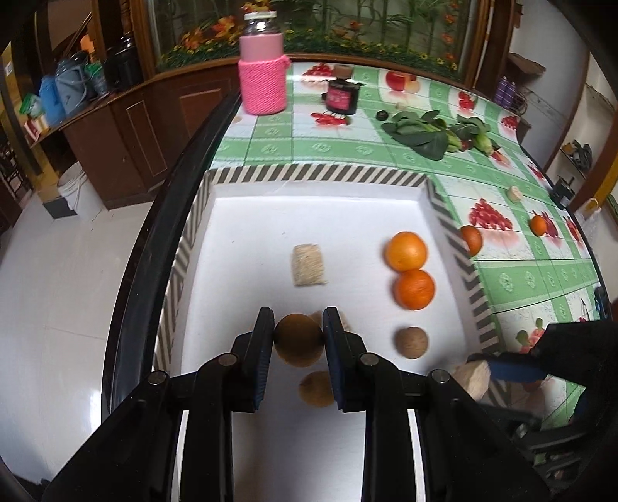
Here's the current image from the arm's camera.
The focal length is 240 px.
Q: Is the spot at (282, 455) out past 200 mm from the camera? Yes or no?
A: No.
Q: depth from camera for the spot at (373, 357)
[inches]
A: 3.1 in.
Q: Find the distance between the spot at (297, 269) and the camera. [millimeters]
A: 165 mm.
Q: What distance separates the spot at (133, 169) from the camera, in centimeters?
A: 107.2 cm.
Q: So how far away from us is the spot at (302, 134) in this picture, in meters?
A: 0.312 m.
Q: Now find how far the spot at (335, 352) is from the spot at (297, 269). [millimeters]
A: 85 mm.
